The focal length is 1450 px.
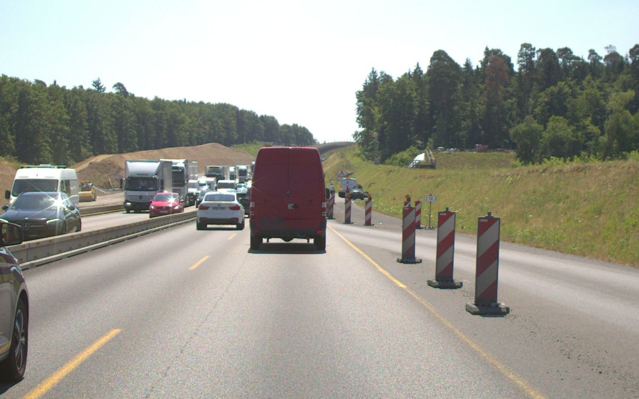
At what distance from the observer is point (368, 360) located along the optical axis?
12.9m

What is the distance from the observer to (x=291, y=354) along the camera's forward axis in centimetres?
1332

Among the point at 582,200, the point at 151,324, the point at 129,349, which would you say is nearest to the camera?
the point at 129,349

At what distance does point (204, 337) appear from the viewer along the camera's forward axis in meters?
14.7

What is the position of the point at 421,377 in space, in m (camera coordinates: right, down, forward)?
(0.83, 1.44, 11.75)

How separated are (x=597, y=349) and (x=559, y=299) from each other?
20.7ft

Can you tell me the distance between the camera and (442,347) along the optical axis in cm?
1414

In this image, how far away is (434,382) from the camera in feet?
38.0

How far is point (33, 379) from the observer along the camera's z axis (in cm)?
1147

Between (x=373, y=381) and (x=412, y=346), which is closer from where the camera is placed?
(x=373, y=381)

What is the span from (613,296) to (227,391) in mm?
11434

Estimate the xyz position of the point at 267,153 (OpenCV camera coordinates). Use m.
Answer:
(-1.27, -1.12, 35.57)

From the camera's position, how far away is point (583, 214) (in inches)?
2202

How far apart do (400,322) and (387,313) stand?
129 cm

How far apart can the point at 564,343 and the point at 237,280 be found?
32.8 feet

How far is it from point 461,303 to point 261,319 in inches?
150

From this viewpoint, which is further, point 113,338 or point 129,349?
point 113,338

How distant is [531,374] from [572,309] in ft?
22.2

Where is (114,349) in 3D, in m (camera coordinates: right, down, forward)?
(-1.93, 1.40, 13.58)

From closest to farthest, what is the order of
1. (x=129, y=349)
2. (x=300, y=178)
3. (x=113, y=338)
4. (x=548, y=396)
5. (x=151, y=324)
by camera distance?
1. (x=548, y=396)
2. (x=129, y=349)
3. (x=113, y=338)
4. (x=151, y=324)
5. (x=300, y=178)

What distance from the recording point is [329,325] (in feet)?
53.6

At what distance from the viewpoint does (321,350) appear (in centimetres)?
1365

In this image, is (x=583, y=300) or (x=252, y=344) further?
(x=583, y=300)
